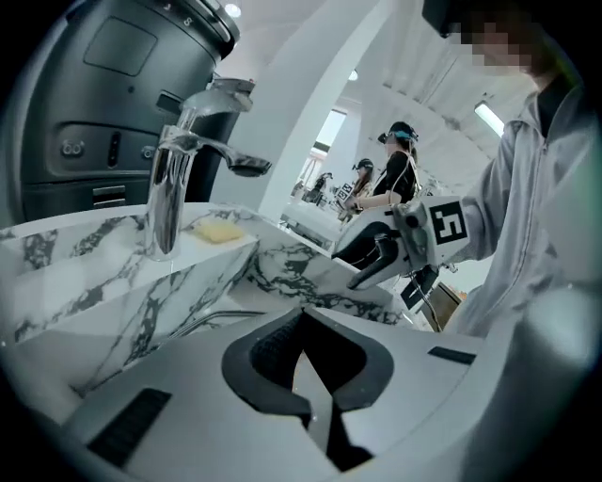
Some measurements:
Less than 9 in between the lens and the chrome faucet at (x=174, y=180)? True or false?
True.
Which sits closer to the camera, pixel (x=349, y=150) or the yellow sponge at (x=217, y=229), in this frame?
The yellow sponge at (x=217, y=229).
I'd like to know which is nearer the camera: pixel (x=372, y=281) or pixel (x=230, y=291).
Pixel (x=372, y=281).
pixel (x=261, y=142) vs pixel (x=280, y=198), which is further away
Pixel (x=280, y=198).
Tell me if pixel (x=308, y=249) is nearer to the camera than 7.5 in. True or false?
False.
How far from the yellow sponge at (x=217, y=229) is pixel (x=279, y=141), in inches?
~13.1 in.
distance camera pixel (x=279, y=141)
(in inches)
~15.5 in.
